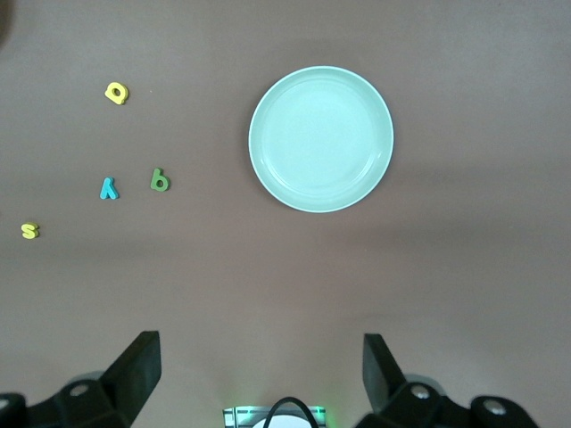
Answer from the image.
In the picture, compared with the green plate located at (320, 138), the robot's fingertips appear lower.
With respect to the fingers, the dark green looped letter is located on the left.
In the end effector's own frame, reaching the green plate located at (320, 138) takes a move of 61mm to the right, 130mm up and 344mm forward.
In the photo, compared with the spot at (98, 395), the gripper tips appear higher.
